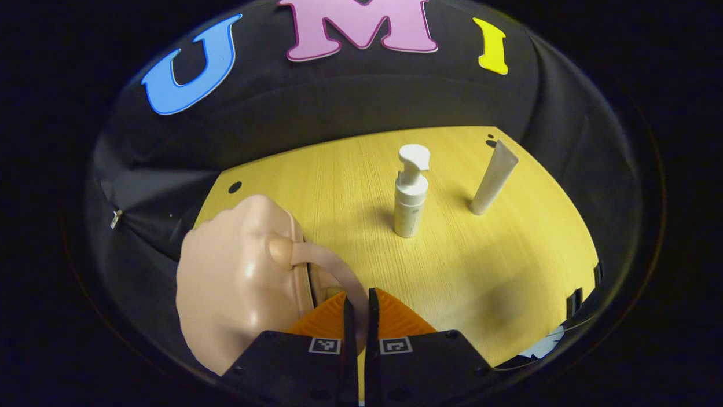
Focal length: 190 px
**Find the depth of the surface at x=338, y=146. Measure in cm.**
53.8

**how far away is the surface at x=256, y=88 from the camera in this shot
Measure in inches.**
12.3

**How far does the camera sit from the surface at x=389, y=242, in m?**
0.323

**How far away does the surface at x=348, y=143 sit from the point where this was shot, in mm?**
543

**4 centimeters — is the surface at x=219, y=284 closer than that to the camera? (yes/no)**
no

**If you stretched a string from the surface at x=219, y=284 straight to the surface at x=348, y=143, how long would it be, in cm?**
52.7

